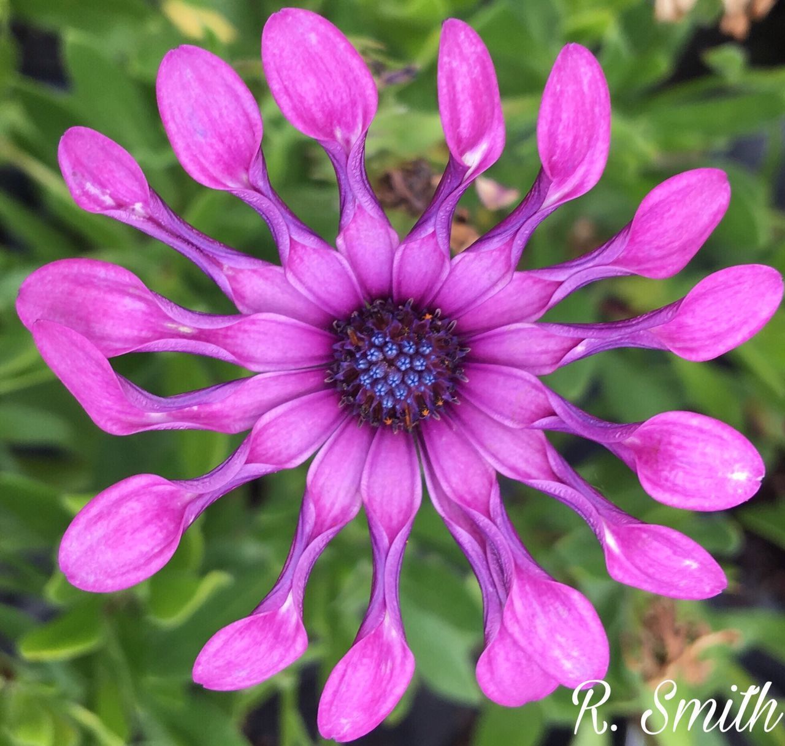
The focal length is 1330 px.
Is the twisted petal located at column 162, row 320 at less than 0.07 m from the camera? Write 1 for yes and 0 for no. 0
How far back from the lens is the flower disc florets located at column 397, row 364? It's about 0.111 m away.
